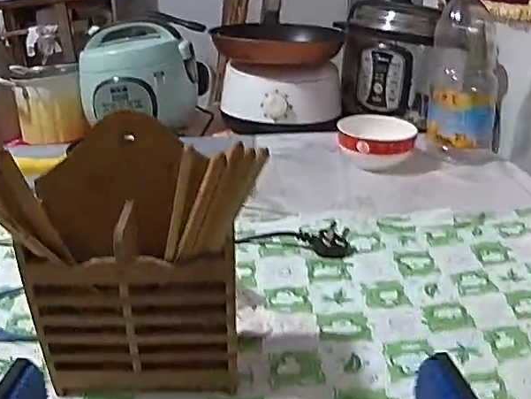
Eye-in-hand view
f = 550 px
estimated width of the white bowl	0.111 m.
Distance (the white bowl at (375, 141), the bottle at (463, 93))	0.170 m.
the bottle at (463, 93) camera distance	0.756 m.
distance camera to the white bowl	0.740 m.
